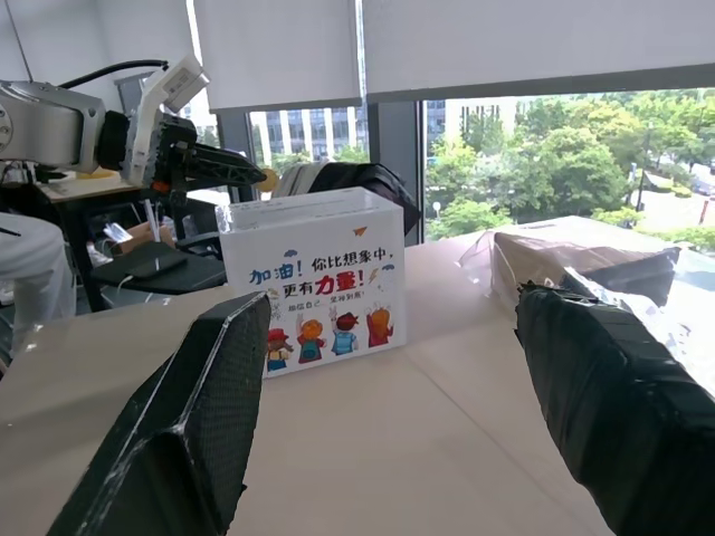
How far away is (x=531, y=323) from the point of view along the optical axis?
0.310ft

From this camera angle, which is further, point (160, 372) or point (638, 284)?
point (638, 284)

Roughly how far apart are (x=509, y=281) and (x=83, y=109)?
43.3 centimetres

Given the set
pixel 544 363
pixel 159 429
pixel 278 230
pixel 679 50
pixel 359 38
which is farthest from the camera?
pixel 359 38

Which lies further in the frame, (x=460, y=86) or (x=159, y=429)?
(x=460, y=86)

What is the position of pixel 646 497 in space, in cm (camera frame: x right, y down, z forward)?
(4.3, 3.3, 6.2)

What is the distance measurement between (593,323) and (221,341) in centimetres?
6.3

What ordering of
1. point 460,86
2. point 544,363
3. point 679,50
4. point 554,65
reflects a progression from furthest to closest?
point 460,86, point 554,65, point 679,50, point 544,363

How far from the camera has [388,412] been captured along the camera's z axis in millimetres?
358

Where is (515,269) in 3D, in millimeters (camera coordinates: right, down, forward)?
(183, 2, 473)

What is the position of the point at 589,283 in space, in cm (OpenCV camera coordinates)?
(21.8, 1.4, 39.1)

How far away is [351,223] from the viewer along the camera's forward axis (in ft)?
1.265

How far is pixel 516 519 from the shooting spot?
259 millimetres

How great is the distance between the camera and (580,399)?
7.4cm

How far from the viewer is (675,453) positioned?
0.187 ft

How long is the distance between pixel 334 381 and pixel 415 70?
28.21 inches

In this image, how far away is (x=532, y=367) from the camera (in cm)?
9.4

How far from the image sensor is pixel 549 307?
87 millimetres

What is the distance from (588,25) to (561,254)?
35.8cm

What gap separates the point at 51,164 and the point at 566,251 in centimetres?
45.4

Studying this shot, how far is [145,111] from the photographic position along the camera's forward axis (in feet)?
1.132

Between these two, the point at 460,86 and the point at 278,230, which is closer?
the point at 278,230

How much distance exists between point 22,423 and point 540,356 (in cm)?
45.7
